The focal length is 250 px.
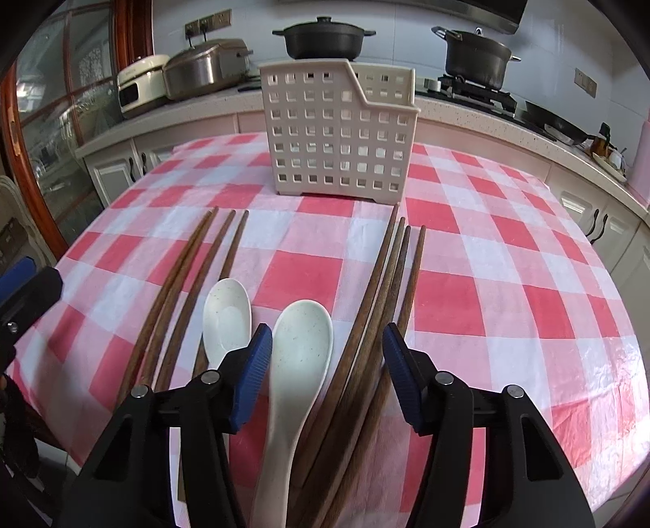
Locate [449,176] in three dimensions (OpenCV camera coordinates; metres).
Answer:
(0.184, -0.137, 0.324)

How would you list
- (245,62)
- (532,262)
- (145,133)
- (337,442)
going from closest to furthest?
(337,442) < (532,262) < (145,133) < (245,62)

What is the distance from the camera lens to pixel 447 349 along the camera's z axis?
14.3cm

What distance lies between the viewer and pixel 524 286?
0.18m

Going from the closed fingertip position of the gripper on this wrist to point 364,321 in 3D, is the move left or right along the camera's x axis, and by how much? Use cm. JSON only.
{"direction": "right", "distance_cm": 2.3}

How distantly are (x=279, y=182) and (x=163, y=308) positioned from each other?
0.577ft

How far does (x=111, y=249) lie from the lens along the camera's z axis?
0.718ft

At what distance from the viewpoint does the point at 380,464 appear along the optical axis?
0.321ft

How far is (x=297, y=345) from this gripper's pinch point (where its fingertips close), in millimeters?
19

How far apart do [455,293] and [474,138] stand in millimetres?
402

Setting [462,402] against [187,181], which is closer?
[462,402]

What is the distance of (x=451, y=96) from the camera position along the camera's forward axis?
1.634 feet

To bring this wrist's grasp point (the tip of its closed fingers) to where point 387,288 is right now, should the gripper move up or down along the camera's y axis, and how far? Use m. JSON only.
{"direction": "up", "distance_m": 0.022}

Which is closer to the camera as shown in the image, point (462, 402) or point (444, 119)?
point (462, 402)

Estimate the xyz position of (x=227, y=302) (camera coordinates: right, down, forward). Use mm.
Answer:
(-62, 21, 148)

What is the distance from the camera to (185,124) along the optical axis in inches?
18.30

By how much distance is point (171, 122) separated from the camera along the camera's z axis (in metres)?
0.45

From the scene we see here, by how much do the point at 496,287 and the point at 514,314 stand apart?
2.9 centimetres

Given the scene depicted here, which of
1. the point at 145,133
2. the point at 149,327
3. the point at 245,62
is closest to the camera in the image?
the point at 149,327

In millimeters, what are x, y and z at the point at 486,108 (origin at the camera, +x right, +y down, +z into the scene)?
(426, -426, 462)

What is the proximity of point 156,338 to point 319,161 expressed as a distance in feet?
0.71

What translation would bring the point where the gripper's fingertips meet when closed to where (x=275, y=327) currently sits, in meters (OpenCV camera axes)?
(-0.031, -0.002, 0.010)

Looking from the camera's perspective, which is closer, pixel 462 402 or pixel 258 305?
pixel 462 402

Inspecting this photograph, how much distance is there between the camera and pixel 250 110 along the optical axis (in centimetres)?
42.6

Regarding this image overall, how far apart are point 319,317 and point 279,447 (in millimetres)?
76

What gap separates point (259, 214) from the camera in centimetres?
24.7

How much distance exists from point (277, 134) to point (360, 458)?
0.878 feet
